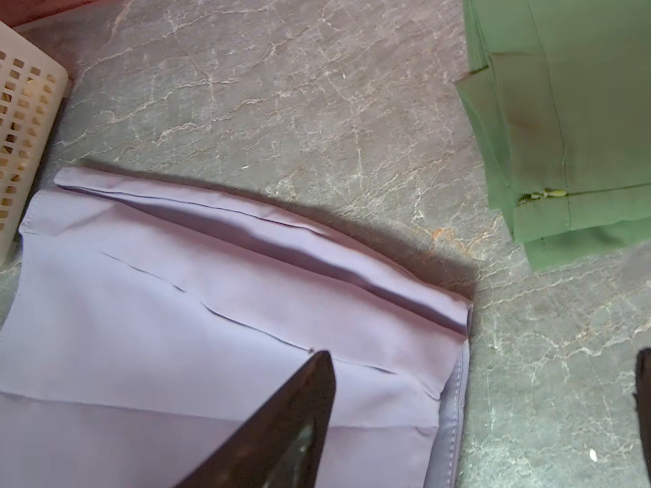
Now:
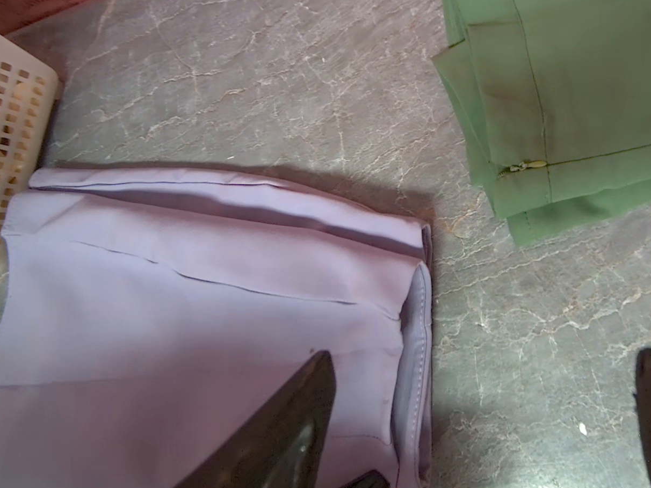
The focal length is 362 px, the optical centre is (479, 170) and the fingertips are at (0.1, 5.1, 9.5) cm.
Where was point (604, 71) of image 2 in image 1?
[623, 107]
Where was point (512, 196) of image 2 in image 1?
[531, 222]
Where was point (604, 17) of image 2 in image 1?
[624, 55]
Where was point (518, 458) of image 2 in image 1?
[528, 483]
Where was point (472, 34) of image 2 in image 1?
[496, 62]
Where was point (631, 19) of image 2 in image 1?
out of view
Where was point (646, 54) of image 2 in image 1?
out of view
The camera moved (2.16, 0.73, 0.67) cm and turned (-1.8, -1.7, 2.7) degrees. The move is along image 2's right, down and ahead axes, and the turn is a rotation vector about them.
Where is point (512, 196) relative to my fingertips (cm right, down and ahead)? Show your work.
Match in image 1: (531, 222)
Lens distortion: small
Corrected for the turn = (531, 222) rotated by (1.8, 1.7, -2.7) degrees = (544, 208)
Shift in x = 544 − 512 = 32 px
Pixels from centre = 544 − 479 = 65 px
Depth = (focal length × move right − pixels from centre × move ahead) ÷ shift = (362 × 2.16 − 65 × 0.67) ÷ 32 = (781.92 − 43.55) ÷ 32 = 738.37 ÷ 32 = 23.1 cm
Right of the camera ≈ 2.1 cm
Down from the camera ≈ 1.5 cm
From the fingertips = (right, down, depth) − fingertips = (2.1, 1.5, 23.1) − (0.1, 5.1, 9.5) = (2.0, -3.6, 13.6) cm
Between the fingers? no
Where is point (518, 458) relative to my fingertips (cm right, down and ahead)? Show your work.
Match in image 1: (528, 483)
Lens distortion: small
Corrected for the turn = (528, 483) rotated by (1.8, 1.7, -2.7) degrees = (552, 462)
Shift in x = 552 − 518 = 34 px
Pixels from centre = 552 − 479 = 73 px
Depth = (focal length × move right − pixels from centre × move ahead) ÷ shift = (362 × 2.16 − 73 × 0.67) ÷ 34 = (781.92 − 48.91) ÷ 34 = 733.01 ÷ 34 = 21.6 cm
Right of the camera ≈ 2.3 cm
Down from the camera ≈ 16.0 cm
From the fingertips = (right, down, depth) − fingertips = (2.3, 16.0, 21.6) − (0.1, 5.1, 9.5) = (2.2, 10.9, 12.1) cm
Between the fingers? no
